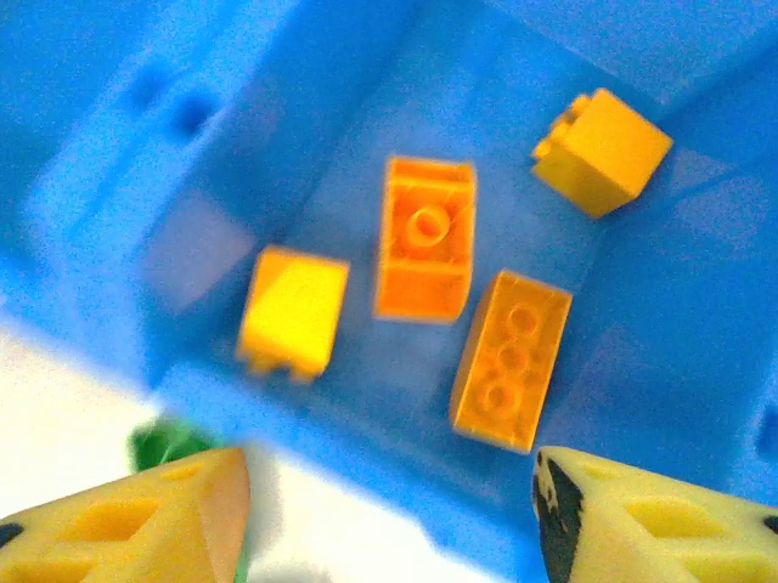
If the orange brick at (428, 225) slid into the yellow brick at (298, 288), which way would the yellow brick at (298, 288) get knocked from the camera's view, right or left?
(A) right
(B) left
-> B
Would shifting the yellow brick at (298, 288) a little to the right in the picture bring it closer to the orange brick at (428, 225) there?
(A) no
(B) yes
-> B
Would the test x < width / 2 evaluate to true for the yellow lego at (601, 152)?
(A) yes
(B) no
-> B
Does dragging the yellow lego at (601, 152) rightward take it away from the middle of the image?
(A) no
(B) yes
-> B
